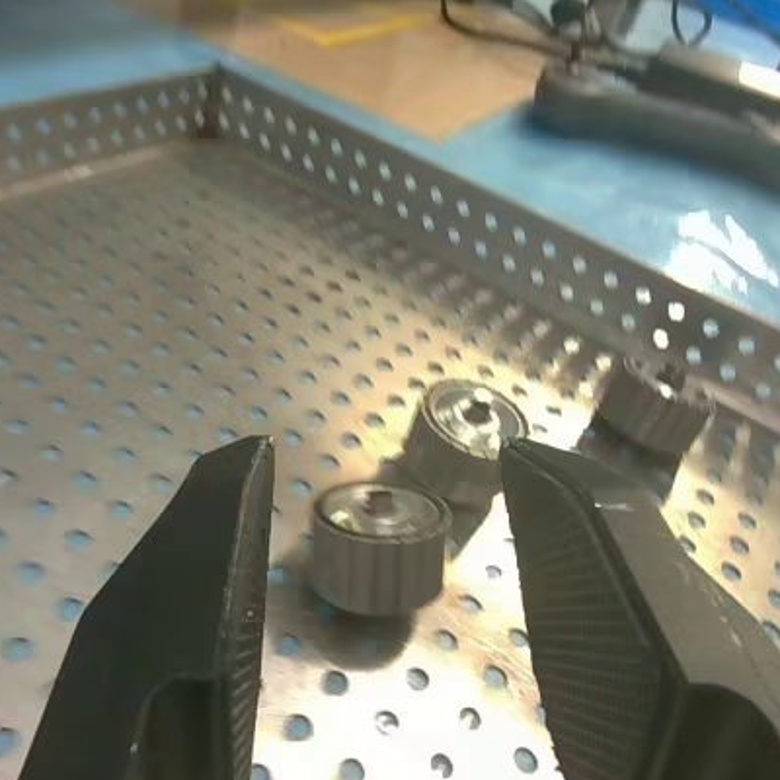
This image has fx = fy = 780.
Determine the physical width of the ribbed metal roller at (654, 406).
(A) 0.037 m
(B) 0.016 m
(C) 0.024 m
A
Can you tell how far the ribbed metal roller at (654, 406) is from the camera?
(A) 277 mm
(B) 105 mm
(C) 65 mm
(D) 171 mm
A
